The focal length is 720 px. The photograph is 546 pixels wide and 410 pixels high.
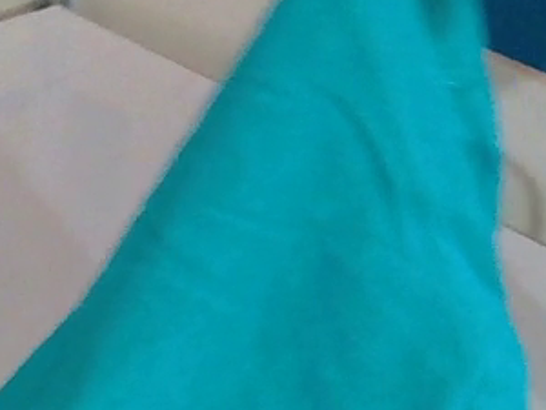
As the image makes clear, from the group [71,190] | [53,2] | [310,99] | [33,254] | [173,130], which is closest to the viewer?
[310,99]

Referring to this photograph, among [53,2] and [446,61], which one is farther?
[53,2]

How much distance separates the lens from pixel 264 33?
15.9 centimetres

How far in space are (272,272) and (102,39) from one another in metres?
0.686

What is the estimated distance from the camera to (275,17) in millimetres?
157

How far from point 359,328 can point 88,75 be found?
0.610 meters

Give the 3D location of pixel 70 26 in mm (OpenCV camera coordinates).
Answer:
(-227, -198, 801)

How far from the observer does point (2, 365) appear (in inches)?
16.21

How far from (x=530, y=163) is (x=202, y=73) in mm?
368

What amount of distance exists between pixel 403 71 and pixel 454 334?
0.062 meters

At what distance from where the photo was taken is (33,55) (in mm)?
725

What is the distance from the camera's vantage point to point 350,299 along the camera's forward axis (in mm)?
170

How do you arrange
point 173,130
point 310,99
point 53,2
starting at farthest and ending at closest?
point 53,2 > point 173,130 > point 310,99

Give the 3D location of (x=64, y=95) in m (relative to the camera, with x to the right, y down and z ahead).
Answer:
(-0.199, -0.103, 0.678)

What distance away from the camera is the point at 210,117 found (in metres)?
0.164

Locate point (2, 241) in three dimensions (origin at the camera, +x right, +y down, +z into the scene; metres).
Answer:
(-0.193, 0.026, 0.497)

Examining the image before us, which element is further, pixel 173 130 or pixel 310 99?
pixel 173 130

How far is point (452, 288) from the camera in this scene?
17.1 centimetres

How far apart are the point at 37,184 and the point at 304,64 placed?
1.469 feet

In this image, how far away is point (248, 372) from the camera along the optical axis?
0.562 ft

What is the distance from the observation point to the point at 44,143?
609 millimetres

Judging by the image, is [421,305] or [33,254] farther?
[33,254]
